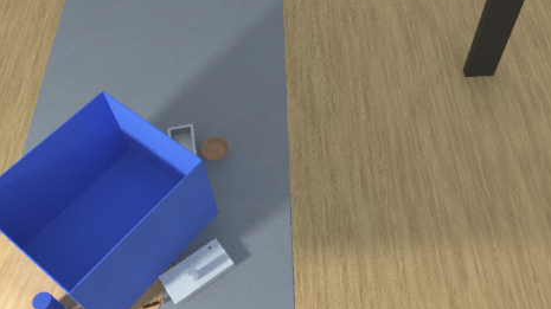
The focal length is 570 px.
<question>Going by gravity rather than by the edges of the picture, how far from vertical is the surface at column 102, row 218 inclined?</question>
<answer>Roughly 90 degrees.</answer>
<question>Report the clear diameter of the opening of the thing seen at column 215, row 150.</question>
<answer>Roughly 0.049 metres.</answer>
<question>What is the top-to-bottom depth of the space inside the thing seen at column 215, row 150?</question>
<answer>Roughly 0.007 metres.</answer>
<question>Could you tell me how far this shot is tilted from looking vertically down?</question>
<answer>Roughly 32 degrees.</answer>
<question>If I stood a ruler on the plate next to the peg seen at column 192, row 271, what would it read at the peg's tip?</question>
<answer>Roughly 0.029 metres.</answer>
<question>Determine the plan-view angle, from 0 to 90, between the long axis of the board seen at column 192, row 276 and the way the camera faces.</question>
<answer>Roughly 59 degrees.</answer>
